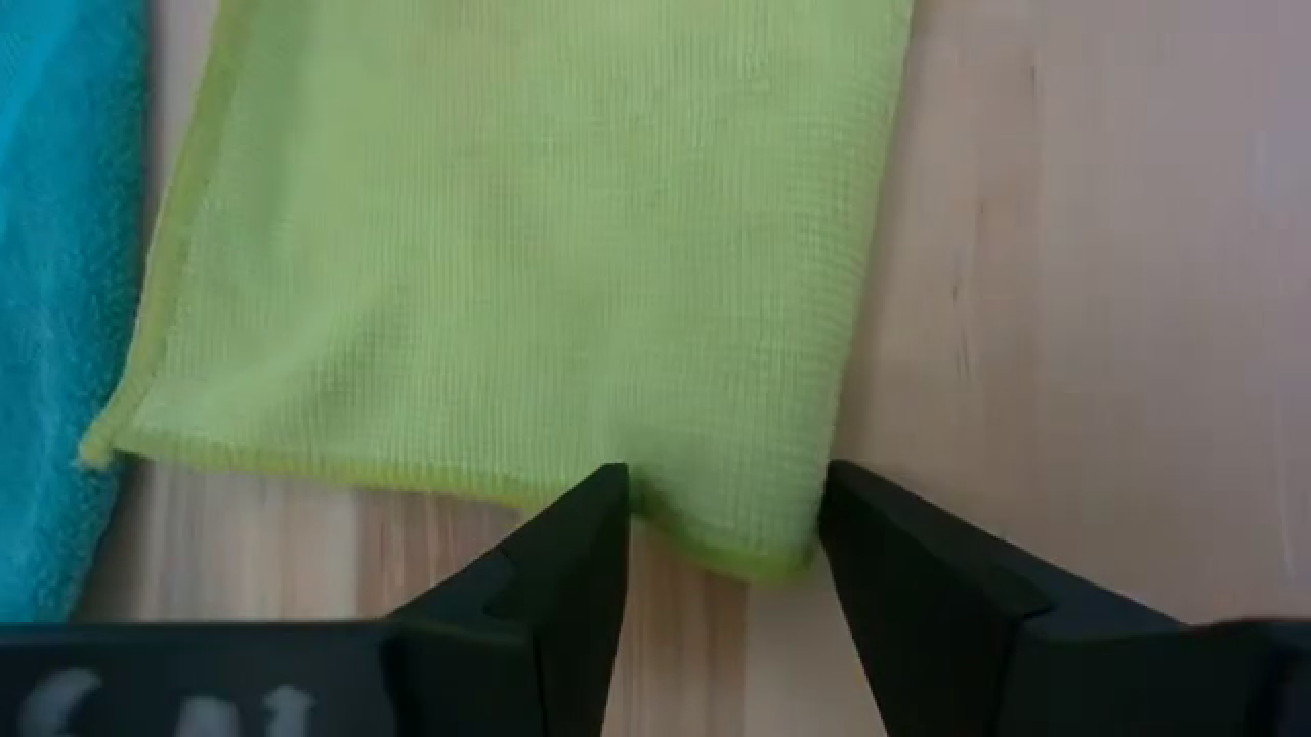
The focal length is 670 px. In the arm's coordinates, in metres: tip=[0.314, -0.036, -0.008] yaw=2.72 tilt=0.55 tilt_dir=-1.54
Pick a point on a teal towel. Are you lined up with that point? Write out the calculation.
Teal towel: at (70, 39)
Going straight down, the gripper lands at: (723, 491)
Gap right in the picture ~ -0.150 m
Gap up in the picture ~ 0.103 m
Picture right, in the arm's axes = (cos(yaw), sin(yaw)) = (cos(2.72), sin(2.72)) = (-0.912, 0.409)
Picture up, in the arm's axes = (-sin(yaw), cos(yaw)) = (-0.409, -0.912)
Move = gap right * picture right + gap up * picture up = -0.150 * (-0.912, 0.409) + 0.103 * (-0.409, -0.912) = (0.095, -0.155) m
Target = tip + move = (0.314, -0.036) + (0.095, -0.155) = (0.409, -0.191) m
Length of the move = sqrt(0.095**2 + (-0.155)**2) = 0.182 m
Lined up (within 0.02 m)? 0.182 >= 0.02, so no
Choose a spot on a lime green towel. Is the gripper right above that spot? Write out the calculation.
Lime green towel: at (506, 267)
Going straight down, the gripper lands at: (723, 491)
Gap right in the picture ~ -0.039 m
Gap up in the picture ~ 0.041 m
Picture right, in the arm's axes = (cos(yaw), sin(yaw)) = (cos(2.72), sin(2.72)) = (-0.912, 0.409)
Picture up, in the arm's axes = (-sin(yaw), cos(yaw)) = (-0.409, -0.912)
Move = gap right * picture right + gap up * picture up = -0.039 * (-0.912, 0.409) + 0.041 * (-0.409, -0.912) = (0.019, -0.053) m
Target = tip + move = (0.314, -0.036) + (0.019, -0.053) = (0.333, -0.089) m
Length of the move = sqrt(0.019**2 + (-0.053)**2) = 0.056 m
Lined up (within 0.02 m)? 0.056 >= 0.02, so no
